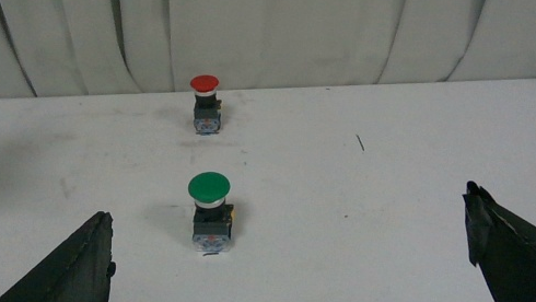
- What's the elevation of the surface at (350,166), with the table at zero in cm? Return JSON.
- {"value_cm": 0.0}
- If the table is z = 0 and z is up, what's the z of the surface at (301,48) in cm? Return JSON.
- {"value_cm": 7.6}
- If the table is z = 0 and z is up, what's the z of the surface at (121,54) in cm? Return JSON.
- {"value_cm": 7.8}
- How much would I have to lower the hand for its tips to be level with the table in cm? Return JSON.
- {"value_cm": 26.3}
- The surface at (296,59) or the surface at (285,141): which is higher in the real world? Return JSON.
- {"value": "surface at (296,59)"}
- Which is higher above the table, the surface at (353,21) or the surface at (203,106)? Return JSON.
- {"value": "surface at (353,21)"}
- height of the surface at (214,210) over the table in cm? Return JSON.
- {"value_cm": 5.8}
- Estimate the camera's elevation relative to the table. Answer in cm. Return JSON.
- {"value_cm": 33.4}
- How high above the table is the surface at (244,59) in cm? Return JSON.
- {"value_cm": 6.0}
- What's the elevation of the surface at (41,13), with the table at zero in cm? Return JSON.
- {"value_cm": 14.8}
